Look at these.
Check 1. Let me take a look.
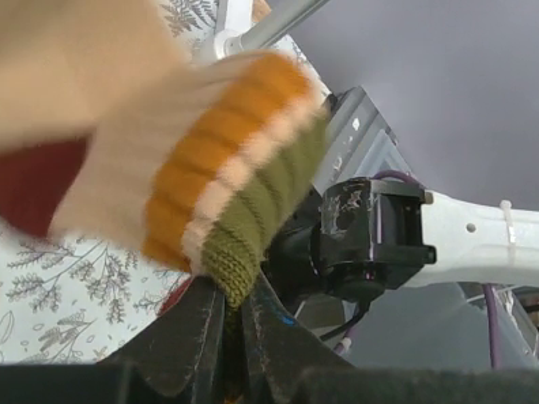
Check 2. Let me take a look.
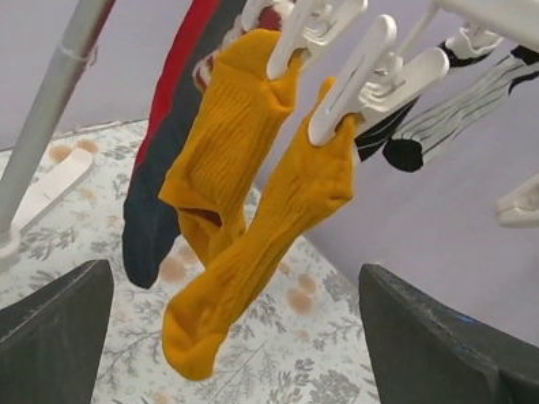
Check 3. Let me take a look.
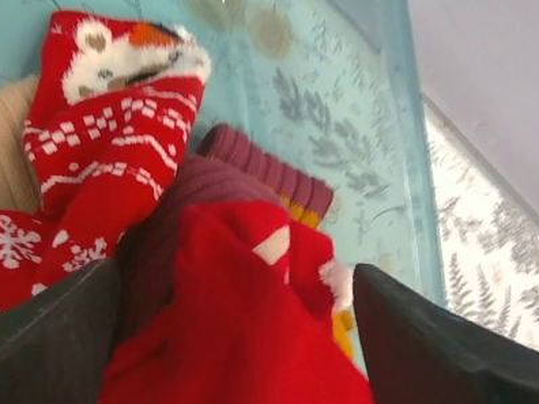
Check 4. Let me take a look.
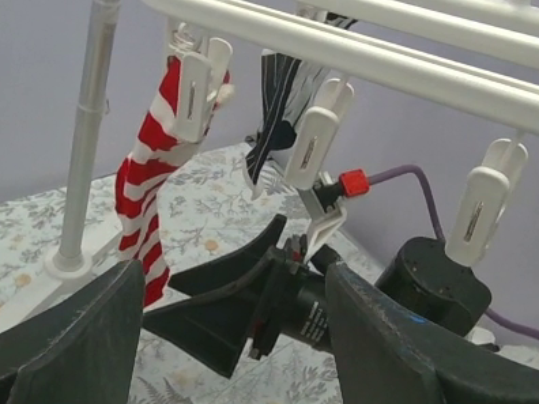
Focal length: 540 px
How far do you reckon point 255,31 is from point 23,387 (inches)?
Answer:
7.6 in.
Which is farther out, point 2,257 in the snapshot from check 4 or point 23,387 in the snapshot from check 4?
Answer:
Point 2,257 in the snapshot from check 4.
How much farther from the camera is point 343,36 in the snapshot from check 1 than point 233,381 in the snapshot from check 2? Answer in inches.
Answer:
3.4 in.
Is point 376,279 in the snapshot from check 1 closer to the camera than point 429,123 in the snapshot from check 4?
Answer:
Yes.
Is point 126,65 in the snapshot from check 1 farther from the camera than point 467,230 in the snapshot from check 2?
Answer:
No.
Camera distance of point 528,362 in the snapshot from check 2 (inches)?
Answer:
3.2 in.
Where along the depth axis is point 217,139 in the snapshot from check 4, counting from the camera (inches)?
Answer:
36.8 in.
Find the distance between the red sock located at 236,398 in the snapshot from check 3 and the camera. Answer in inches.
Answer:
6.0 in.
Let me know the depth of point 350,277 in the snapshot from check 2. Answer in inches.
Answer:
32.2 in.
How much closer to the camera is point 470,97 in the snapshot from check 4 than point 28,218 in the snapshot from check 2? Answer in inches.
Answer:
13.9 in.
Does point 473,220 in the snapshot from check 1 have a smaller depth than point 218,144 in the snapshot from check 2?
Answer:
No.
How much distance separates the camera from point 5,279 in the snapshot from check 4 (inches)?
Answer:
24.0 in.
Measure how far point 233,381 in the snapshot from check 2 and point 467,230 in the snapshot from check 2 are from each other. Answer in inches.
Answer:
14.6 in.
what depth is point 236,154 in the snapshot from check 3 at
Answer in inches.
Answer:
9.7 in.
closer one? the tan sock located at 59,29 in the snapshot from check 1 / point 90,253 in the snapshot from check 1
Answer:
The tan sock located at 59,29 in the snapshot from check 1.
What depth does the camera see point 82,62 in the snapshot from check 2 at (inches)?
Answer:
14.7 in.
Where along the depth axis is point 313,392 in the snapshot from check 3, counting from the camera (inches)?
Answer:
6.8 in.
